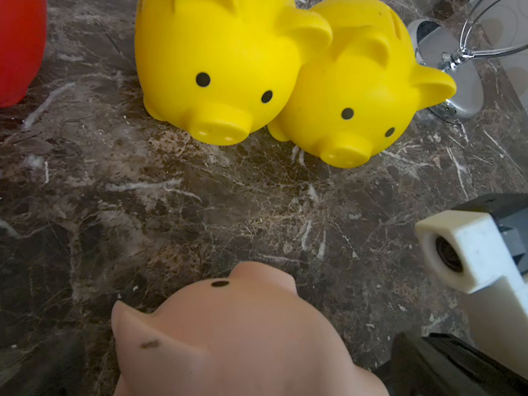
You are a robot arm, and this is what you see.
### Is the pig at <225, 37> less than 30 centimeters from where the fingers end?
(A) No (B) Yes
(B)

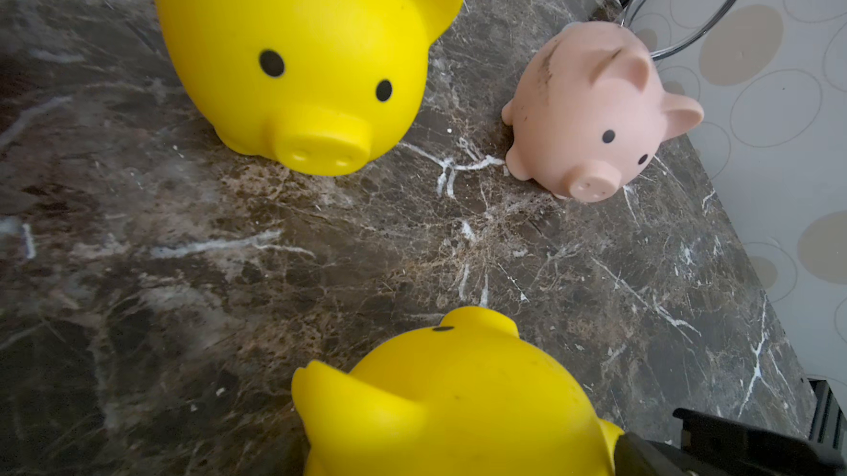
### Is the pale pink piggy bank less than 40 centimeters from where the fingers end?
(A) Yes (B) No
(A)

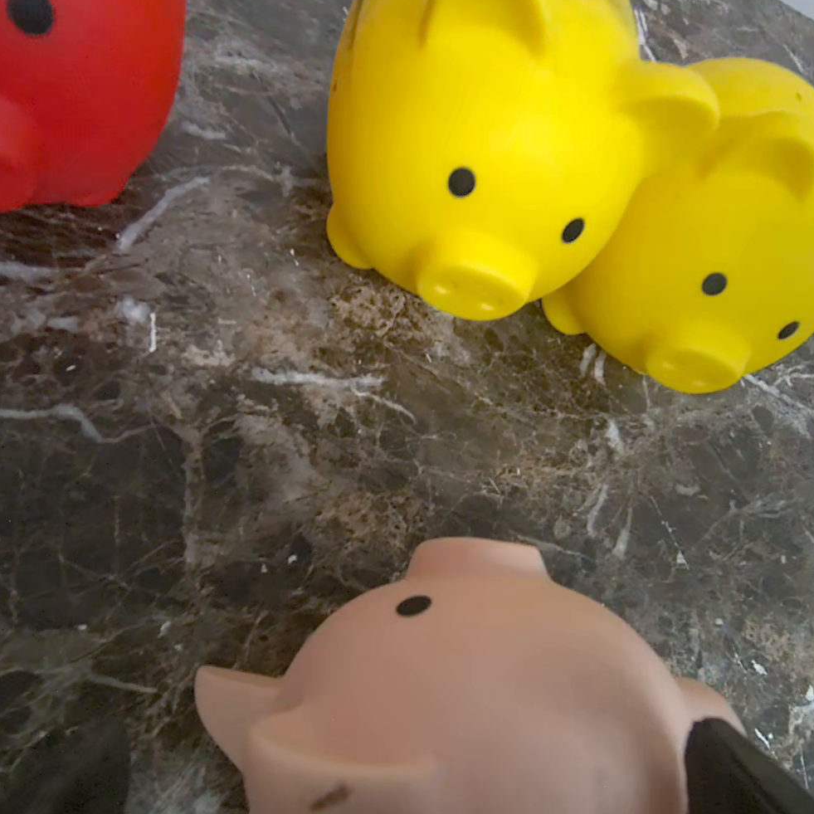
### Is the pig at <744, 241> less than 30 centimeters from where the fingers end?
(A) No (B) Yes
(B)

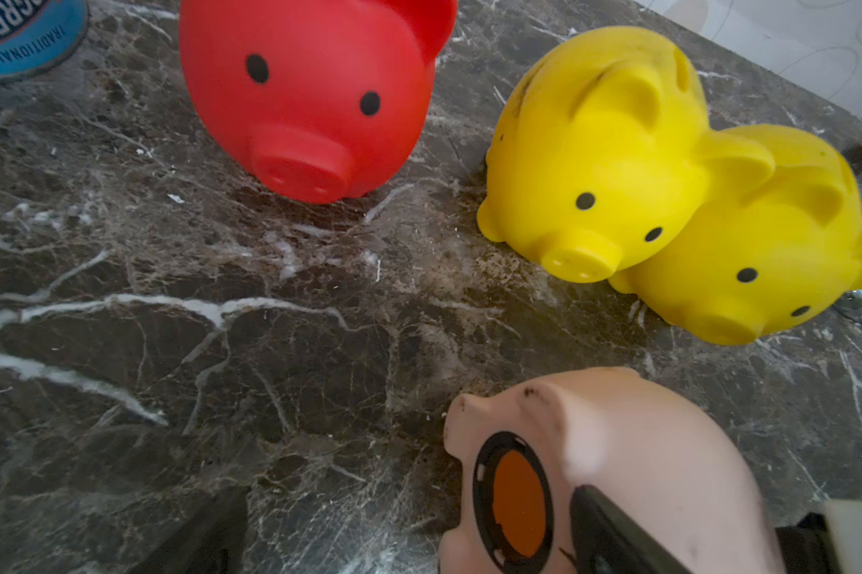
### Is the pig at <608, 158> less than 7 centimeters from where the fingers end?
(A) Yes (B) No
(B)

